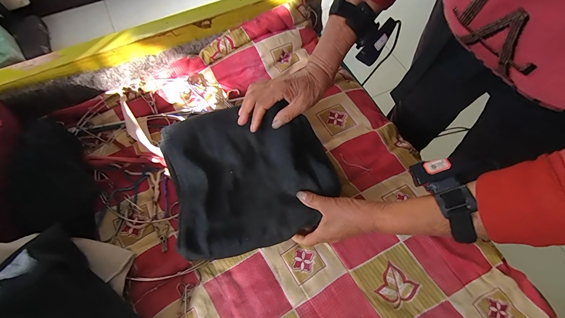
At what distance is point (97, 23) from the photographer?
1.48 m

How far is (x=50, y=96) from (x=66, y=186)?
0.592 ft

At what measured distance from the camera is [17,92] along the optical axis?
18.33 inches

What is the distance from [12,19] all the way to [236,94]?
141.8 cm

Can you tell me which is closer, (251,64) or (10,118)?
(10,118)

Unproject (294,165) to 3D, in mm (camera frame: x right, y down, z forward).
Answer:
(19, 11, 431)

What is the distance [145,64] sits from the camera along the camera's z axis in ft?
1.74

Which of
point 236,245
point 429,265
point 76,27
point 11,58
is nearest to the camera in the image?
point 236,245

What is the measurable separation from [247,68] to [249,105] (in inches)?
6.74

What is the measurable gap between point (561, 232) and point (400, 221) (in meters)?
0.14

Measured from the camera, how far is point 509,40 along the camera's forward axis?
9.88 inches

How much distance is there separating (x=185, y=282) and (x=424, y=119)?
1.882 ft

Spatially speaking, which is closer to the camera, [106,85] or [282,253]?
[282,253]

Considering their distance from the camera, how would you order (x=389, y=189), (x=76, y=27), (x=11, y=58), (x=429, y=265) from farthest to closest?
(x=76, y=27) → (x=11, y=58) → (x=389, y=189) → (x=429, y=265)

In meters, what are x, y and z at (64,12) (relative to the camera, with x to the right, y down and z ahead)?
(-1.121, -0.750, 1.380)

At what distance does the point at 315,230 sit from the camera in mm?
408

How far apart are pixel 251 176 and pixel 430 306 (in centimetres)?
34.8

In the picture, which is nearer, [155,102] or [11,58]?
[155,102]

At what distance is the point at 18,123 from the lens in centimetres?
40.8

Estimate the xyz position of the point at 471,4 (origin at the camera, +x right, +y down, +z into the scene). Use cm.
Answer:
(18.5, -15.1, 26.4)

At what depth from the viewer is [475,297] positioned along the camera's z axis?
423mm

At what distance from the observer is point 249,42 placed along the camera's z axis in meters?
0.55

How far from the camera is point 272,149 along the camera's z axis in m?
0.46
